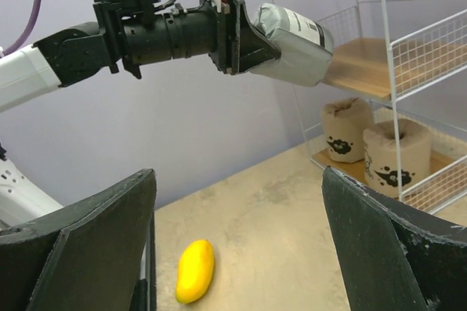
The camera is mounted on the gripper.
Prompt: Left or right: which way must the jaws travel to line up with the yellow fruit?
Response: left

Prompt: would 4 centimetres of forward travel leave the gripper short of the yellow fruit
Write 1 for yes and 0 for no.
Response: 1

